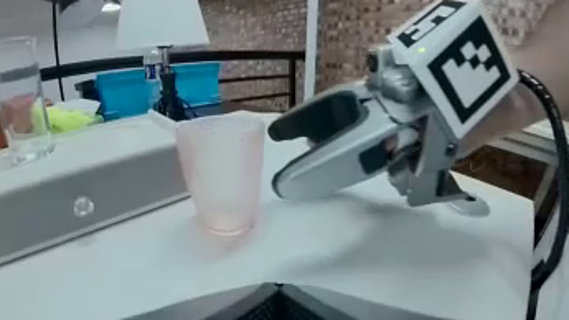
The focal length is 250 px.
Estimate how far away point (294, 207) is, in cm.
27.1
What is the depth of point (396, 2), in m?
1.601
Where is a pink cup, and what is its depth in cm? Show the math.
Location: (225, 174)
Edges: (186, 182), (261, 170)
Size in pixels = √((261 − 186)² + (182 − 170)²) = 76 px
Real size ≈ 6.4 cm
Depth = focal length × real size / size in pixels = 250 × 6.4 / 76 = 21.1 cm
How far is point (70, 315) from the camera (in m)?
0.131
